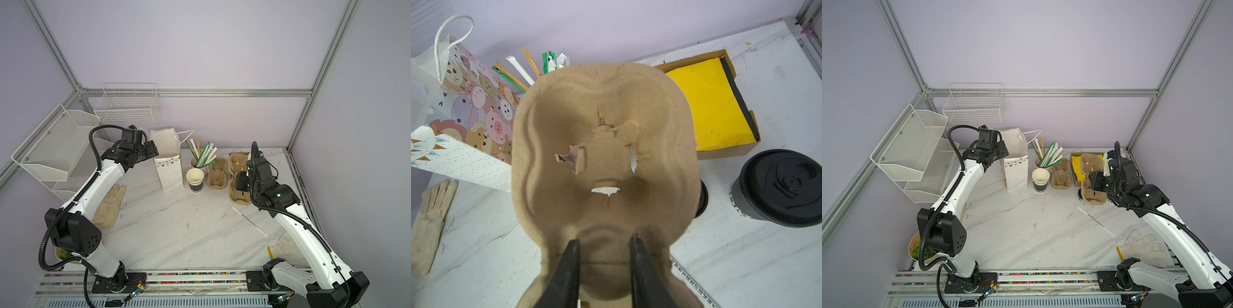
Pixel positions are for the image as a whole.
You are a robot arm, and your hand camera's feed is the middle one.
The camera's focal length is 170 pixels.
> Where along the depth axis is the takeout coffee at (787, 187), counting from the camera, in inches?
7.9 in
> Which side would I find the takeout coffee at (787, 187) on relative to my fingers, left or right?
right
